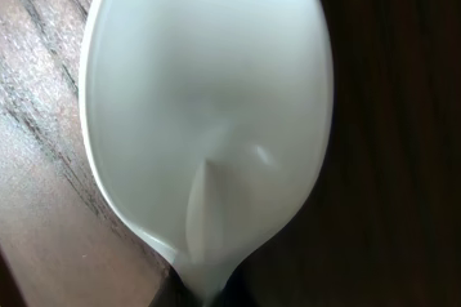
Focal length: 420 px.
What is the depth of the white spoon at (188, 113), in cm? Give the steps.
Actual span ≈ 4.2 cm
Edges: (81, 113), (330, 113)
Span in pixels = 330 - 81 = 249 px
Depth = focal length · actual span / span in pixels = 420 · 4.2 / 249 = 7.1 cm
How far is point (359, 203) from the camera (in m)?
0.082
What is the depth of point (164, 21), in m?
0.063
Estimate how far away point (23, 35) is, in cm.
6.8
